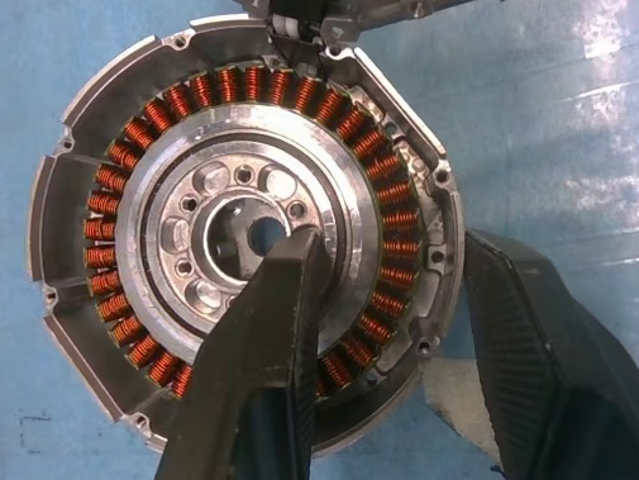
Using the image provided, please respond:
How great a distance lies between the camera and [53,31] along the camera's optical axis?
164 millimetres

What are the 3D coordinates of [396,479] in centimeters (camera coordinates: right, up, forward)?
(1.9, -5.9, 12.4)

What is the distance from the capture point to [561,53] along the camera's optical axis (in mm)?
102

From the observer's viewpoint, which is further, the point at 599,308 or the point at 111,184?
the point at 111,184

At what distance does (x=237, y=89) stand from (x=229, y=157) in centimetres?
1.6

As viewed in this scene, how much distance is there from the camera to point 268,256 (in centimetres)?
10.0

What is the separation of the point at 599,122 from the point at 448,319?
52mm

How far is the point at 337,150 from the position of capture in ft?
0.36

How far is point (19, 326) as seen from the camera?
178 millimetres

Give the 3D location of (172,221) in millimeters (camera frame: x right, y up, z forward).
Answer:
(-35, 5, 120)

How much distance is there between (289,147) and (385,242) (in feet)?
0.10

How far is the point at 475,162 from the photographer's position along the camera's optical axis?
0.11 meters

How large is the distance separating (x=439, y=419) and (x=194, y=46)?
0.340 feet

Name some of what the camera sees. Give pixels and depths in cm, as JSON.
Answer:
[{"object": "round copper-wound motor housing", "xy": [241, 228], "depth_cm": 12.0}]

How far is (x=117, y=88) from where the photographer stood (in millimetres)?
116

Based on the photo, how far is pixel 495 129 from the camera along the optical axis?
10.8 cm
